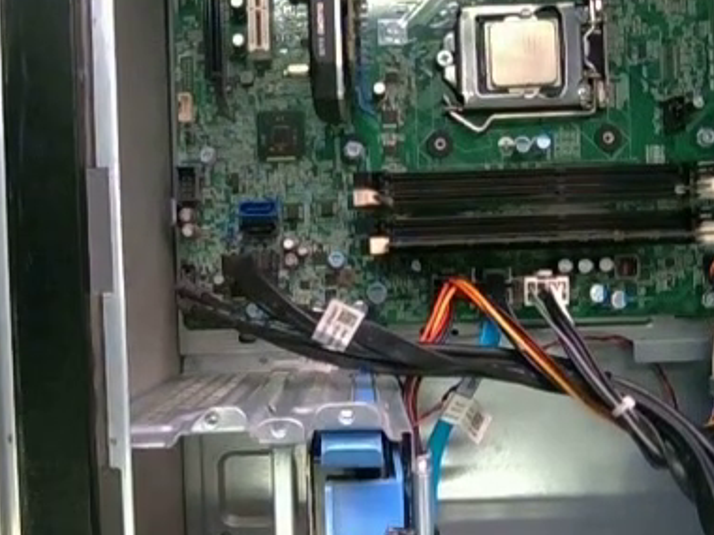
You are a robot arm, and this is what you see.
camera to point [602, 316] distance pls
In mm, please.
335

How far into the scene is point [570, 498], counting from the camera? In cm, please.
35

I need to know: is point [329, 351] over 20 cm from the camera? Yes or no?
yes

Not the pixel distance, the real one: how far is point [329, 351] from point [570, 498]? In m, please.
0.16

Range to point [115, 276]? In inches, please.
7

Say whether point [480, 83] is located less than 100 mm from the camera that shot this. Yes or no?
no

